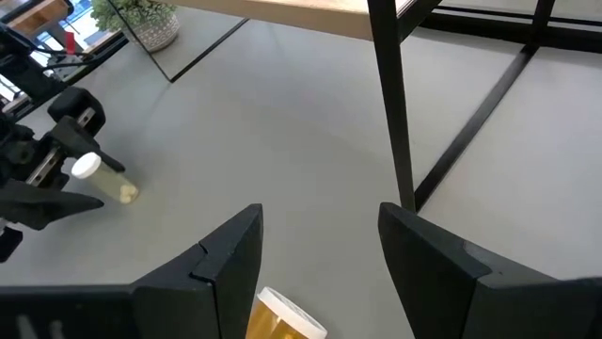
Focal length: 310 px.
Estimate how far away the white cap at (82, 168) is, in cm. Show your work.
Actual span: about 2.7 cm
Edge pixels: (75, 176), (97, 155)
Span in the image = sqrt((97 - 75)^2 + (176 - 155)^2) = 30 px
Depth = focal length * actual span / span in the image = 310 * 2.7 / 30 = 27.9 cm
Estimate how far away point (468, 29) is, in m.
0.313
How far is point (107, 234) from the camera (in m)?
0.319
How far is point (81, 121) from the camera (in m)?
0.331
